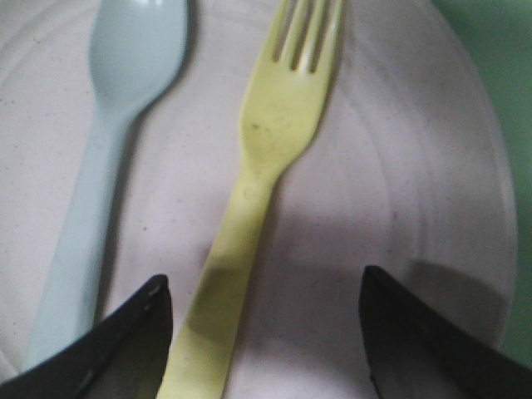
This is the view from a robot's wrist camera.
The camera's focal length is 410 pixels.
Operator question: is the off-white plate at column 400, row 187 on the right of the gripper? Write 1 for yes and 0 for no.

1

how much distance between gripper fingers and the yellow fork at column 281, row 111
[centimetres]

5.9

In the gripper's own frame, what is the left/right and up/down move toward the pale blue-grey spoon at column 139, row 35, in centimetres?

4.4 left, then 7.1 up

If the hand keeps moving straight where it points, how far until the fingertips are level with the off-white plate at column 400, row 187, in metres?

0.025

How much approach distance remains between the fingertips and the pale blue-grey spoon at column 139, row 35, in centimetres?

4.5

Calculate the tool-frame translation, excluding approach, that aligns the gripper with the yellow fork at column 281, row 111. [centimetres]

0.3 right, then 4.8 up

